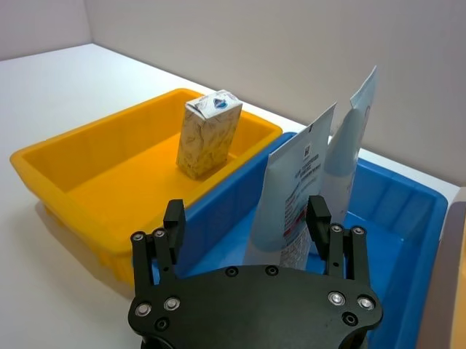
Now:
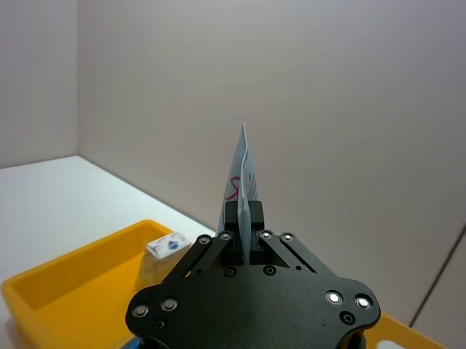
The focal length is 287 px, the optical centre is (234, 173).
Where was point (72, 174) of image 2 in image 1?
[87, 60]
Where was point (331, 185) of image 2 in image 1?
out of view
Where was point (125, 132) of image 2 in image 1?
out of view
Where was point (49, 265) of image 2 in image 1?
[66, 135]
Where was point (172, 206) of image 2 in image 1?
[207, 86]
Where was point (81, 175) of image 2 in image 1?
[97, 61]
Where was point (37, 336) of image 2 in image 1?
[61, 208]
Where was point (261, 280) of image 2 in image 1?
on the gripper
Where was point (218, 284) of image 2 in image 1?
on the gripper
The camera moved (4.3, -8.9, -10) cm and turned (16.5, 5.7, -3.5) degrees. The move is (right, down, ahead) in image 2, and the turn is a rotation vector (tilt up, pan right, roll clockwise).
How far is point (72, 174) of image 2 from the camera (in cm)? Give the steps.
Match in image 1: (87, 60)
Lens distortion: small
Corrected for the turn = (87, 60) rotated by (-16.5, -5.7, 3.5) degrees = (66, 135)
Parallax in y = 135 - 174 = -39 px
Pixels from centre = 135 - 173 = -38 px
Depth = (focal length * move down - pixels from centre * move ahead) / parallax = (287 * (-8.9) - (-38) * (-10)) / (-39) = (-2554.3 - 380) / (-39) = -2934.3 / (-39) = 75.2 cm
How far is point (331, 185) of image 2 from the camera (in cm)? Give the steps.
Match in image 1: out of view, so can't triangulate
Depth by eye ~ 44.1 cm
